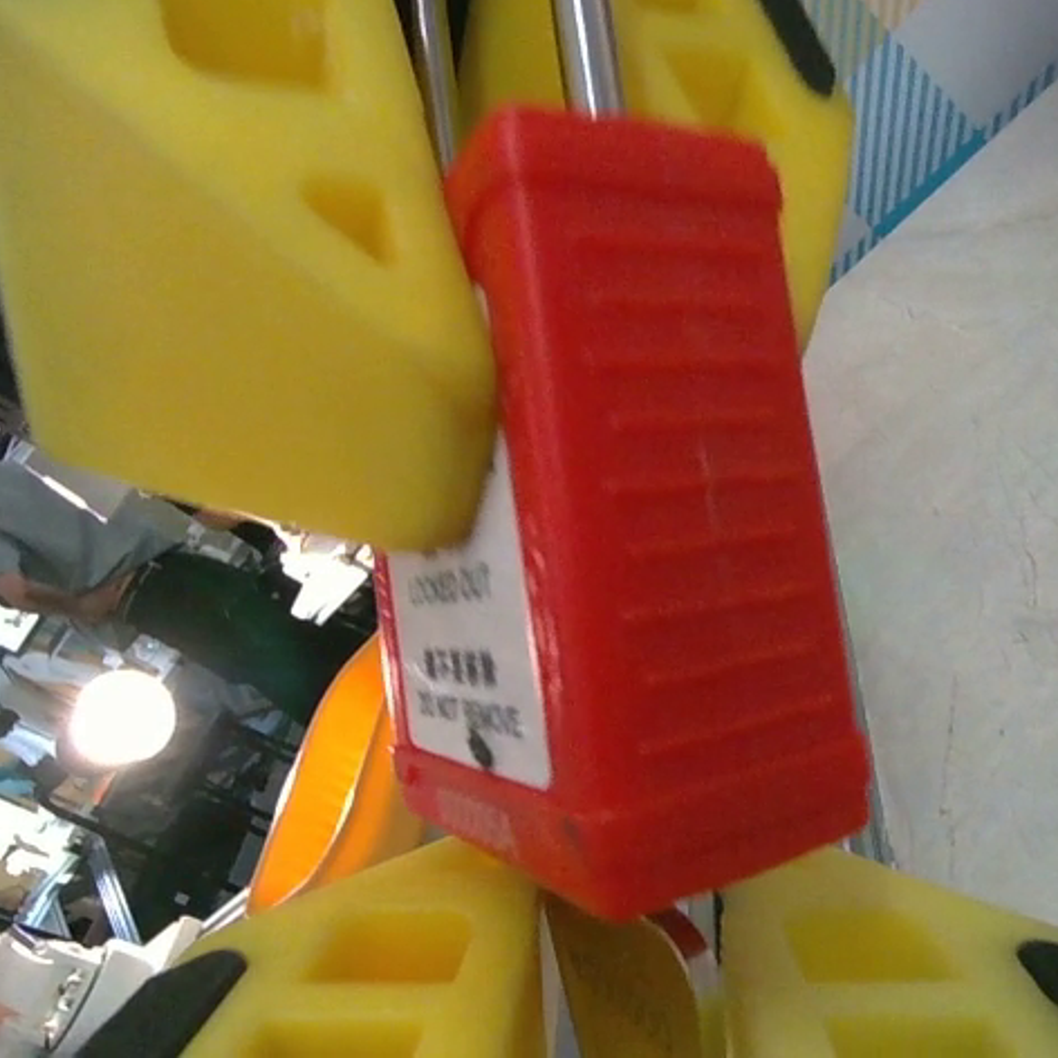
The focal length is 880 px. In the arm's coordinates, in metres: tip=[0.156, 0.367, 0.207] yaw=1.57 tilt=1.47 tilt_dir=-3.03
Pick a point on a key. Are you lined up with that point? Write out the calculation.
Key: pixel (624, 985)
Where the gripper would land if lowered vertically: right of the image
Error right in the image ≈ 0.005 m (measured parallel to the ground, though from here the point appears left of the landing spot)
Error up in the image ≈ -0.017 m
Image right, in the arm's axes = (cos(yaw), sin(yaw)) = (cos(1.57), sin(1.57)) = (0.001, 1.000)
Image up, in the arm's axes = (-sin(yaw), cos(yaw)) = (-1.000, 0.001)
Move = error right × image right + error up × image up = 0.005 × (0.001, 1.000) + (-0.017) × (-1.000, 0.001) = (0.017, 0.005) m
Target = tip + move = (0.156, 0.367) + (0.017, 0.005) = (0.173, 0.372) m
Length of the move = √(0.017² + 0.005²) = 0.018 m
Lined up (within 0.02 m)? 0.018 < 0.02, so yes
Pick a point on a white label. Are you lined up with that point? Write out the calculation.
White label: pixel (467, 655)
Where the gripper would land if lowered vertically: right of the image
Error right in the image ≈ 0.024 m (measured parallel to the ground, though from here the point appears left of the landing spot)
Error up in the image ≈ -0.013 m
Image right, in the arm's axes = (cos(yaw), sin(yaw)) = (cos(1.57), sin(1.57)) = (0.001, 1.000)
Image up, in the arm's axes = (-sin(yaw), cos(yaw)) = (-1.000, 0.001)
Move = error right × image right + error up × image up = 0.024 × (0.001, 1.000) + (-0.013) × (-1.000, 0.001) = (0.013, 0.024) m
Target = tip + move = (0.156, 0.367) + (0.013, 0.024) = (0.169, 0.391) m
Length of the move = √(0.013² + 0.024²) = 0.027 m
Lined up (within 0.02 m)? 0.027 ≥ 0.02, so no
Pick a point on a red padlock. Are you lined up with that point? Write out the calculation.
Red padlock: pixel (646, 498)
Where the gripper would land if lowered vertically: right of the image
Error right in the image ≈ 0.042 m (measured parallel to the ground, though from here the point appears left of the landing spot)
Error up in the image ≈ -0.016 m
Image right, in the arm's axes = (cos(yaw), sin(yaw)) = (cos(1.57), sin(1.57)) = (0.001, 1.000)
Image up, in the arm's axes = (-sin(yaw), cos(yaw)) = (-1.000, 0.001)
Move = error right × image right + error up × image up = 0.042 × (0.001, 1.000) + (-0.016) × (-1.000, 0.001) = (0.016, 0.042) m
Target = tip + move = (0.156, 0.367) + (0.016, 0.042) = (0.172, 0.409) m
Length of the move = √(0.016² + 0.042²) = 0.045 m
Lined up (within 0.02 m)? 0.045 ≥ 0.02, so no
